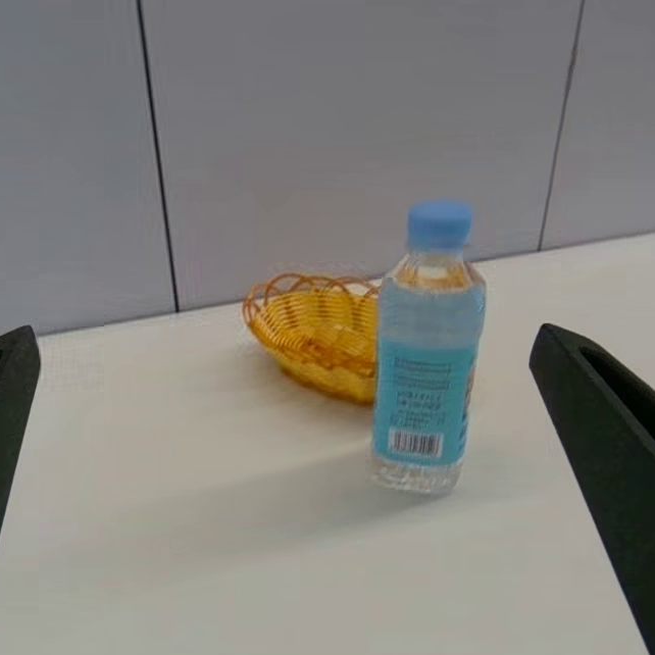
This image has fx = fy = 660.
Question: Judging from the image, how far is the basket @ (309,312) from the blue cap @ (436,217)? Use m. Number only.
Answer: 0.245

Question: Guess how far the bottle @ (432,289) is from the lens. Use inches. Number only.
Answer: 13.5

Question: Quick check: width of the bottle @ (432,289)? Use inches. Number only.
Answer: 2.1

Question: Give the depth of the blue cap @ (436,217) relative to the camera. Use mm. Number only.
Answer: 330

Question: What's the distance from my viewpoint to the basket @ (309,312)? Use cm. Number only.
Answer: 57.0

